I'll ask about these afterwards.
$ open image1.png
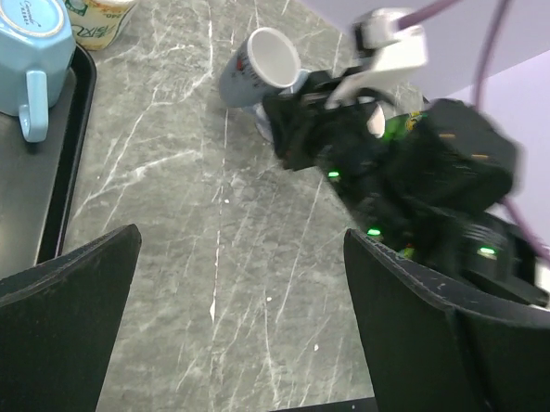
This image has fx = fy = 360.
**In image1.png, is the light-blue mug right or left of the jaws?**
Left

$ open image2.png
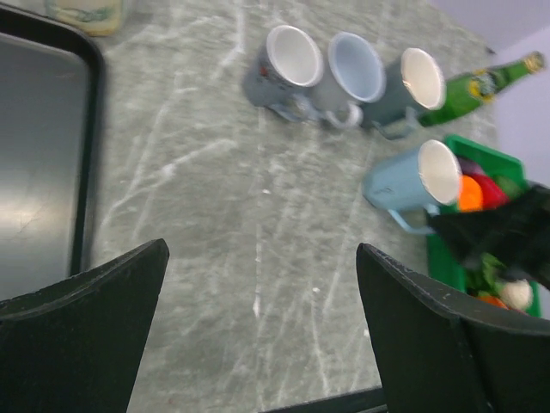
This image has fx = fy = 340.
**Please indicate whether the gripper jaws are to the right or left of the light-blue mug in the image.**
Left

